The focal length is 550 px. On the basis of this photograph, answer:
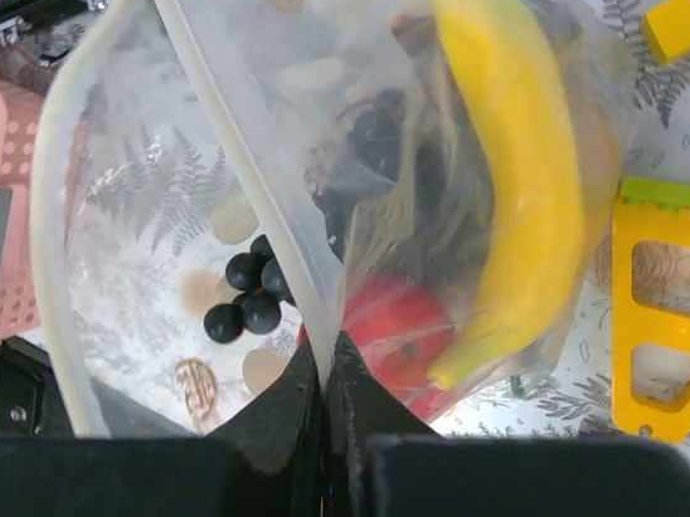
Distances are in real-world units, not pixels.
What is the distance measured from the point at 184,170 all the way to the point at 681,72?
31.4 centimetres

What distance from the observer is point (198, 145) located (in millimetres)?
390

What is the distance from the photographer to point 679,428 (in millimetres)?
290

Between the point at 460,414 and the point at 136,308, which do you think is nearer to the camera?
the point at 460,414

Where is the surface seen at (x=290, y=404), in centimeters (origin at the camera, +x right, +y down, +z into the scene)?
(-0.9, 2.4, 9.0)

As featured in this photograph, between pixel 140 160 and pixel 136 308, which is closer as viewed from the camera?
pixel 140 160

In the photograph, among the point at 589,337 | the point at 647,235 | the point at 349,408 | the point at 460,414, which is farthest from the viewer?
the point at 460,414

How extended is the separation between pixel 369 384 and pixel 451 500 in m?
0.07

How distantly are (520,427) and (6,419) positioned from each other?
1.537ft

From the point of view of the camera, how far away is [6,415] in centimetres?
50.6

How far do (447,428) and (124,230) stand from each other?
0.930 ft

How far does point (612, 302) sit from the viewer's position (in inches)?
11.67

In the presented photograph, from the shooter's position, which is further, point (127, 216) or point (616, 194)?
point (127, 216)

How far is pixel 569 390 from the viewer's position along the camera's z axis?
322 millimetres

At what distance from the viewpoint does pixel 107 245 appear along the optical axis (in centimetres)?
42.8

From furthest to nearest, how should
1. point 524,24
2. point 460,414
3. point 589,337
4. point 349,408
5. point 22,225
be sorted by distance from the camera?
point 22,225, point 460,414, point 589,337, point 524,24, point 349,408

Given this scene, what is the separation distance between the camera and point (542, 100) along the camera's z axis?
0.20 metres

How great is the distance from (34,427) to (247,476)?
22.05 inches

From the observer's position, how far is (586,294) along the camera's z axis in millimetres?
313

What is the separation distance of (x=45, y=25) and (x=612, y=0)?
403 mm

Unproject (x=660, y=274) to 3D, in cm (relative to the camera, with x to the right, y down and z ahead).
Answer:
(17.0, 0.9, 29.7)

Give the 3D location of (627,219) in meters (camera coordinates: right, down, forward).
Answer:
(0.146, -0.020, 0.285)

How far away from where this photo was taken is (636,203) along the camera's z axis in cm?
27.8
